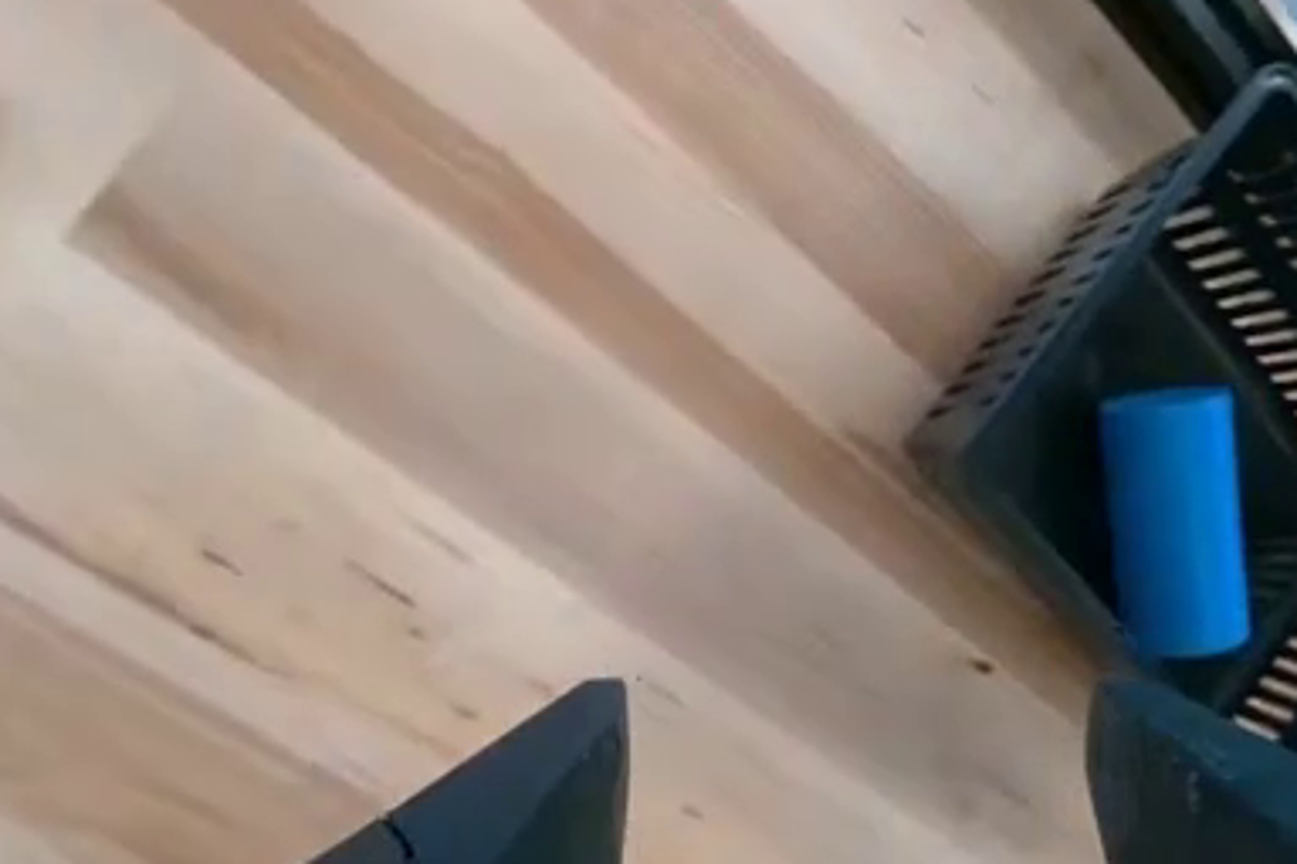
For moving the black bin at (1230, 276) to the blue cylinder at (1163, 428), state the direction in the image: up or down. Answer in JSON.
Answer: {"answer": "down"}
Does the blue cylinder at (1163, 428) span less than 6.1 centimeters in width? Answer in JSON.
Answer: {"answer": true}
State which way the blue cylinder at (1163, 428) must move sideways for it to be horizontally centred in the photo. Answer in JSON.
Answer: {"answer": "left"}
